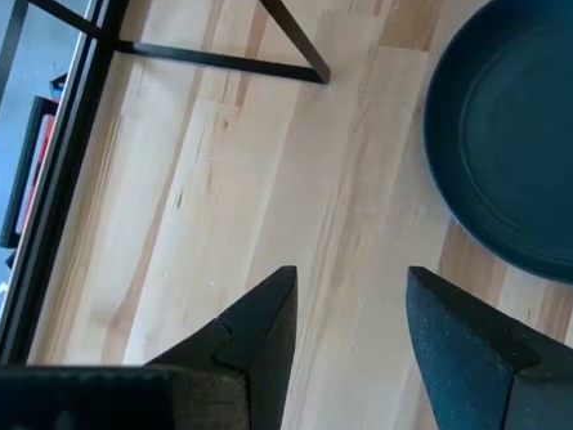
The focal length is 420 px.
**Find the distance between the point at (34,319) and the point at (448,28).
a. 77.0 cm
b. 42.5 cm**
b

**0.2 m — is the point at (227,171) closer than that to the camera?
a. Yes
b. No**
b

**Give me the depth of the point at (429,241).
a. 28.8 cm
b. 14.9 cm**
a

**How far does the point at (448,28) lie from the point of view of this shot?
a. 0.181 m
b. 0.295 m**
b

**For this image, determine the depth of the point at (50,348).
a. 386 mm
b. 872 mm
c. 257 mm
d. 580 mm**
a

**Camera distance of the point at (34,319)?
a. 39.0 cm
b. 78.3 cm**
a

